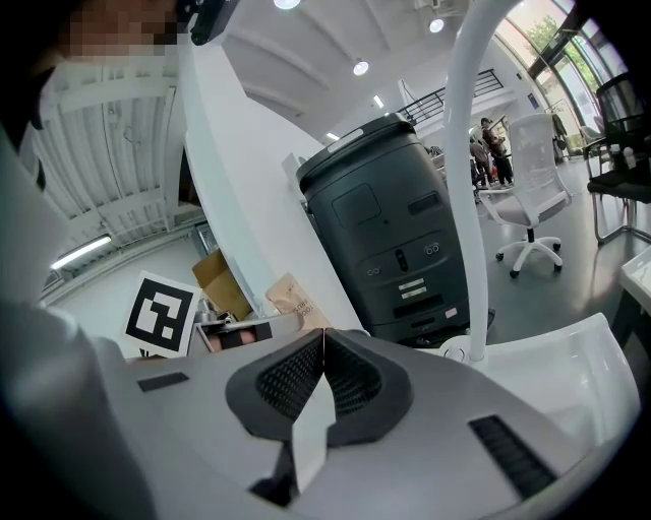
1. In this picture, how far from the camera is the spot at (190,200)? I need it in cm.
The spot at (190,200) sits about 207.6 centimetres away.
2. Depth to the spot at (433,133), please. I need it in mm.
Close to 3442 millimetres.
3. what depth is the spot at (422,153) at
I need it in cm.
The spot at (422,153) sits about 43.0 centimetres away.
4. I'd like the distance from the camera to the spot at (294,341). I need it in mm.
Maybe 84 millimetres.
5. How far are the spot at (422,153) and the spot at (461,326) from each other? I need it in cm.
Somewhere around 71.0 centimetres.
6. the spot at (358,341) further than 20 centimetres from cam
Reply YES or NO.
NO
